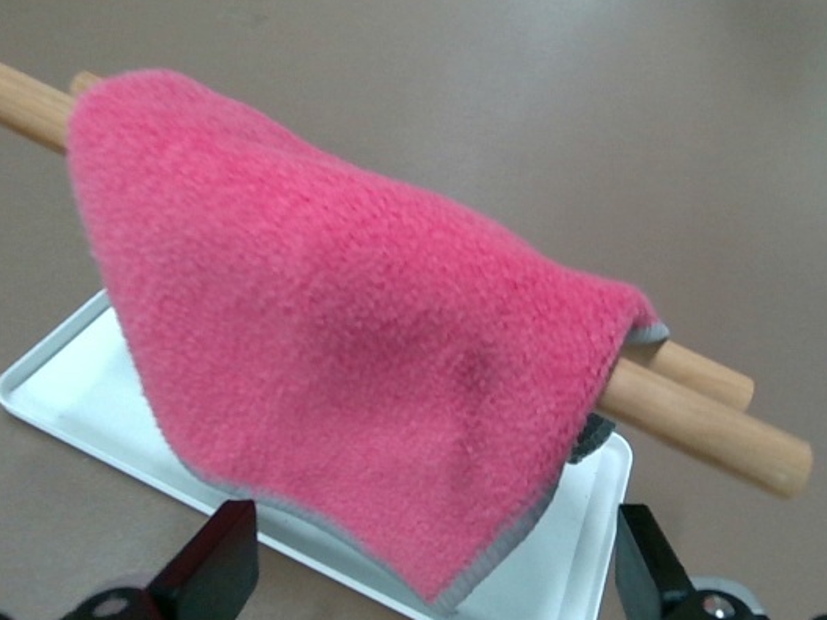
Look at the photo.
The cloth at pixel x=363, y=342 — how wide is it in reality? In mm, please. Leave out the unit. 121
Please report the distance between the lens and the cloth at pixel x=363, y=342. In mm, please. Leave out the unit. 138
